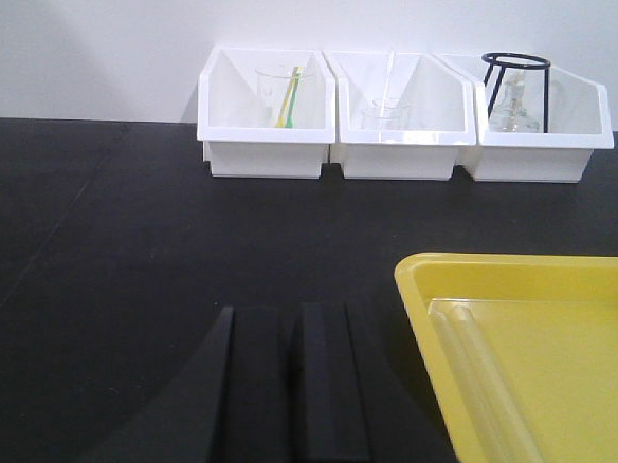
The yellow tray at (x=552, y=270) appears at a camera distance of 0.418m.
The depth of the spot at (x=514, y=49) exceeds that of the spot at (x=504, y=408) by 0.449m.
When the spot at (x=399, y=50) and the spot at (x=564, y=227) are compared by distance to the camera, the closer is the spot at (x=564, y=227).
